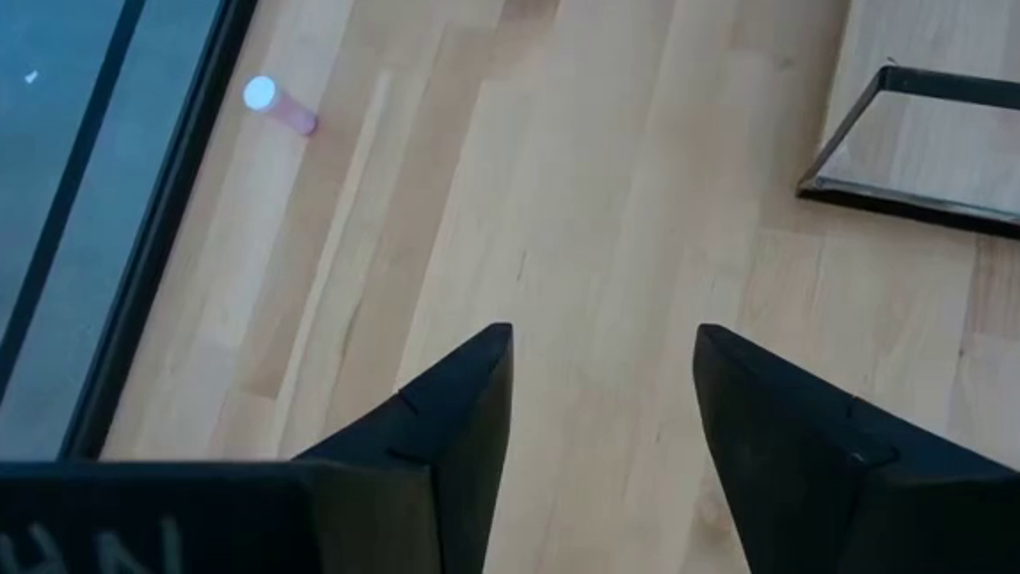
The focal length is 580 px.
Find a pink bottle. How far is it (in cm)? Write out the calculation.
Position in the image: (270, 102)
Endpoints: (248, 87), (316, 121)
Apparent span = √((316 - 248)² + (121 - 87)²) = 76 px
Physical span ≈ 6.2 cm
Distance from the camera = focal length × physical span / apparent span = 580 × 6.2 / 76 = 47.3 cm
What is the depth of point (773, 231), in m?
0.409
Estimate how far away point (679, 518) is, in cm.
38.7
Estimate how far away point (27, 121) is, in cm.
167.6
